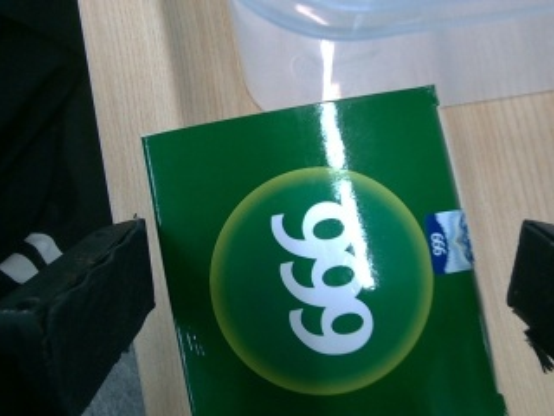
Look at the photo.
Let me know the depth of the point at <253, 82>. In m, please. 0.179 m
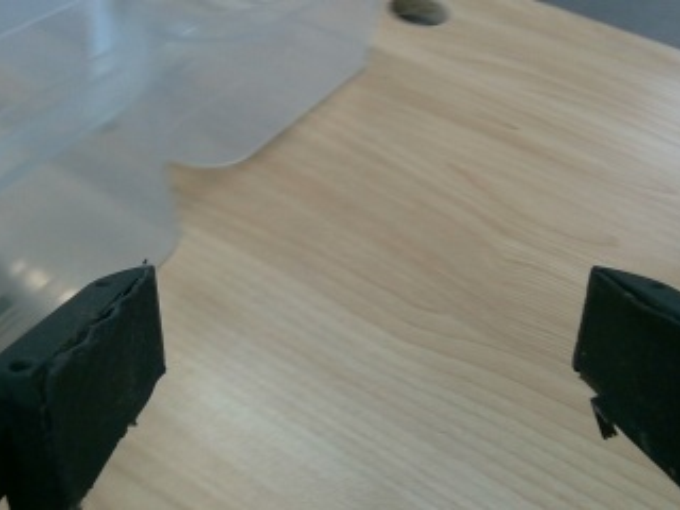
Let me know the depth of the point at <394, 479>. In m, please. 0.175 m
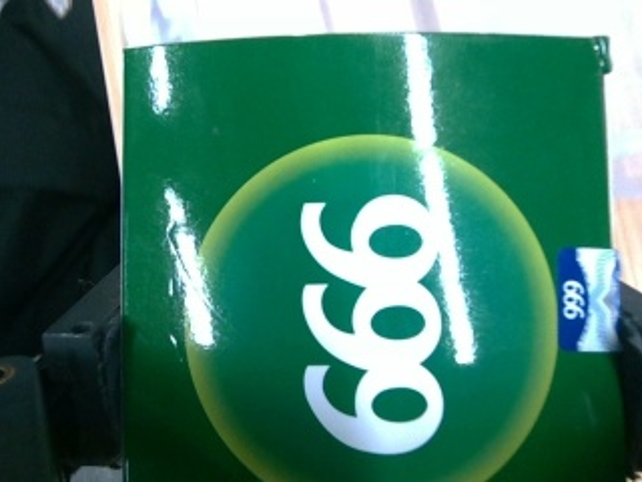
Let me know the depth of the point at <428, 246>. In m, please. 0.067 m
